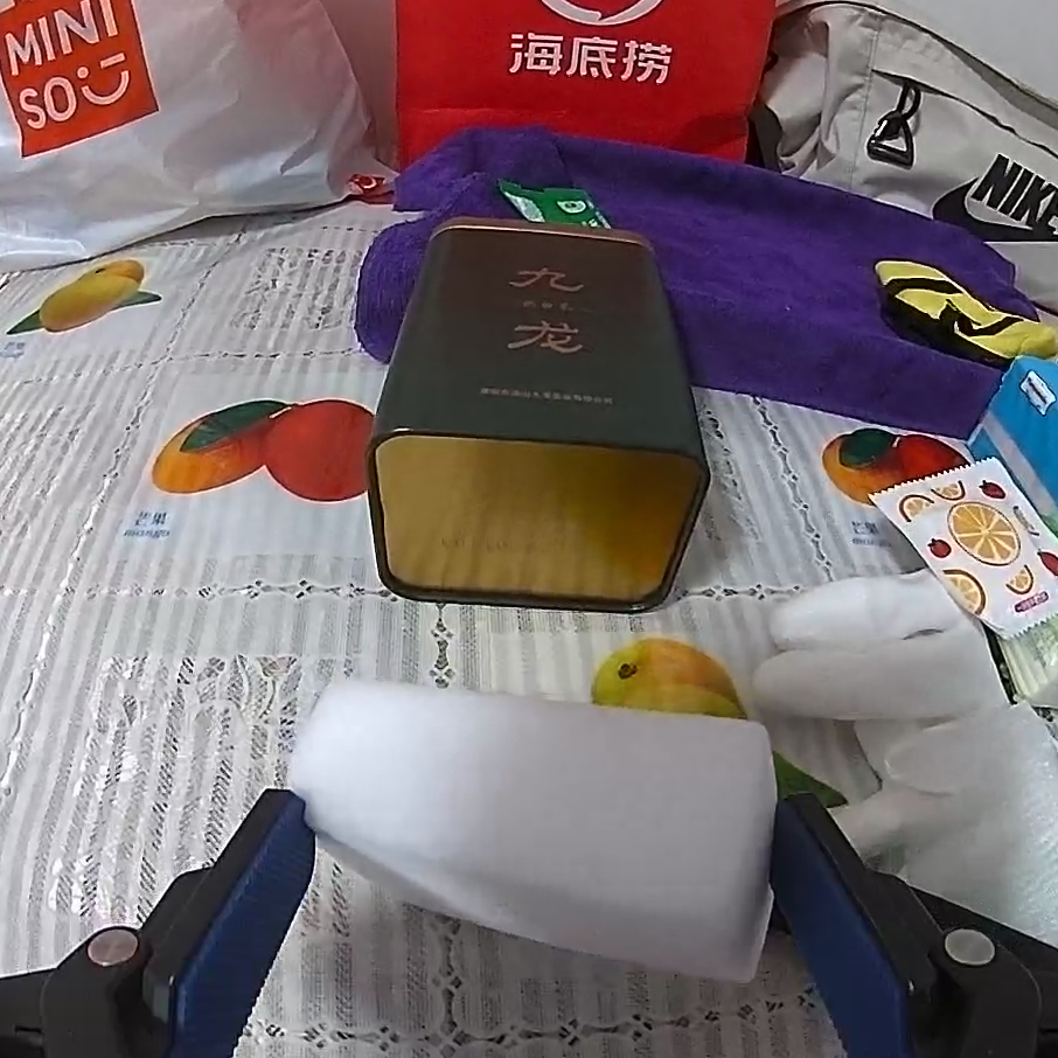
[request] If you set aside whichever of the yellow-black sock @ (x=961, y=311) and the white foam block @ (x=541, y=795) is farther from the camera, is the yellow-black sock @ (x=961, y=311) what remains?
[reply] No.
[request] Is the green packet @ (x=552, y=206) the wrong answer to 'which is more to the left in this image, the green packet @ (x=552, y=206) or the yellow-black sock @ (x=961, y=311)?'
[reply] No.
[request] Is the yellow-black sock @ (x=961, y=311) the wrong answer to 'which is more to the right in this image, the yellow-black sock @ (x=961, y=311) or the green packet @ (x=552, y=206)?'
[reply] No.
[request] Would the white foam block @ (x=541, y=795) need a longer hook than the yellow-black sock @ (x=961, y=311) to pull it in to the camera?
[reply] No.
